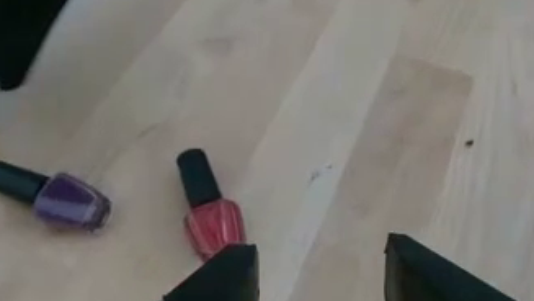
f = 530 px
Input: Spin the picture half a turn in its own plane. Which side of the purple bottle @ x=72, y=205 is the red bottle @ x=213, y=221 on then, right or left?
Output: left
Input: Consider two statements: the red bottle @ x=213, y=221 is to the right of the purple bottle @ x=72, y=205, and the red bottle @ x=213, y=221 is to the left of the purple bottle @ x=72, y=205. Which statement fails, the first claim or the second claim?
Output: the second claim
